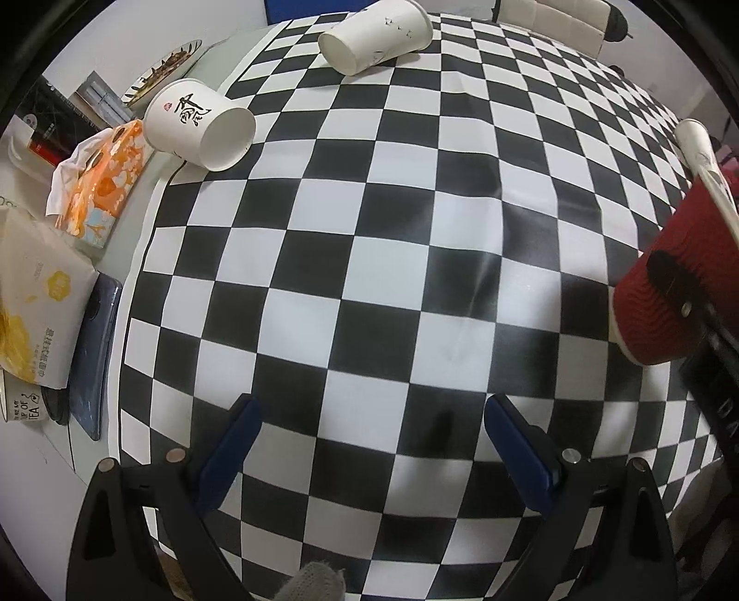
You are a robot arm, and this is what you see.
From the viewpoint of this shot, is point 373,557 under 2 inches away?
No.
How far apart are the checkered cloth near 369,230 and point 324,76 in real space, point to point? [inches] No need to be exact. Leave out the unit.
7
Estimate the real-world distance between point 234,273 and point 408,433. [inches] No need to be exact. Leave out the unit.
6
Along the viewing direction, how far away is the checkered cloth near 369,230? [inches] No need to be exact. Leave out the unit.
6
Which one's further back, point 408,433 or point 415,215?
point 415,215
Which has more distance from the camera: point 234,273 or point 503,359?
point 234,273
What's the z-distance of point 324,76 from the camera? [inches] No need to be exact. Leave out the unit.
8
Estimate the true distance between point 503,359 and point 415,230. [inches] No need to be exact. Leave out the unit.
3
